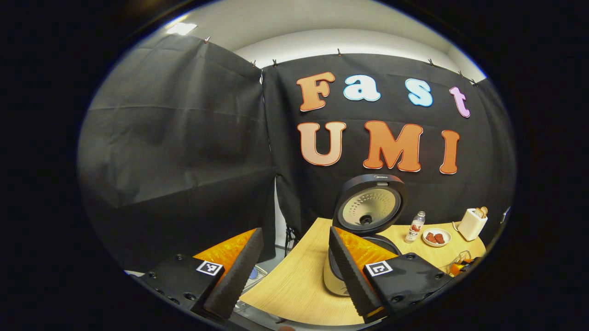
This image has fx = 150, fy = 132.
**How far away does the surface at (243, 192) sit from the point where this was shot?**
The camera is 30.8 inches from the surface at (243, 192).

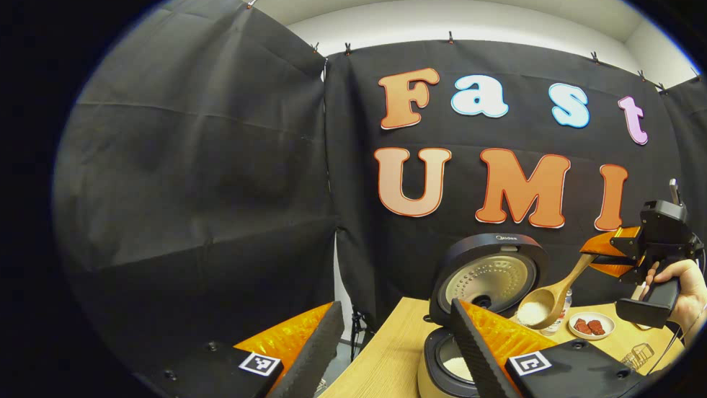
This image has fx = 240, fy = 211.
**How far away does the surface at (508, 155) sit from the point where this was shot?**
The camera is 25.7 inches from the surface at (508, 155).

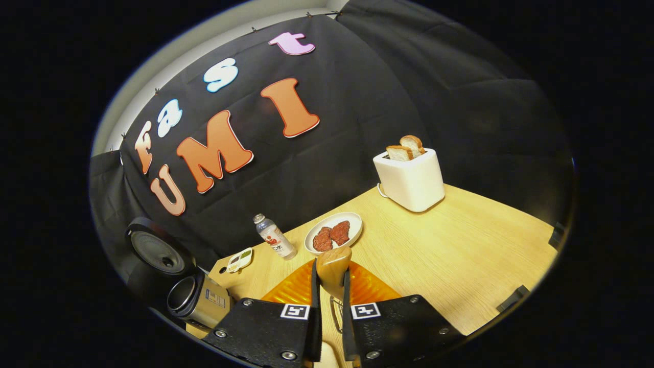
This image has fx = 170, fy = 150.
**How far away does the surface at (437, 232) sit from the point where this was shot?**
The camera is 11.5 inches from the surface at (437, 232).

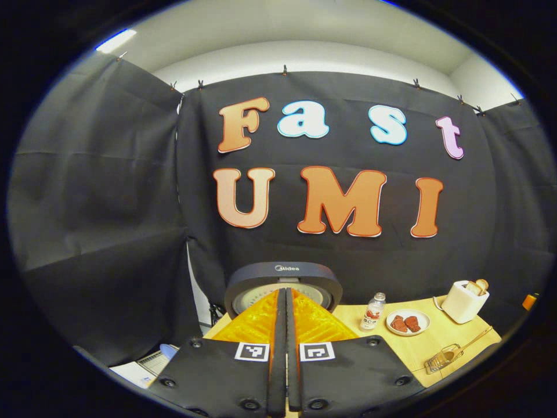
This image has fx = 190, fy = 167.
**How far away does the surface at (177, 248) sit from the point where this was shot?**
The camera is 32.9 inches from the surface at (177, 248).

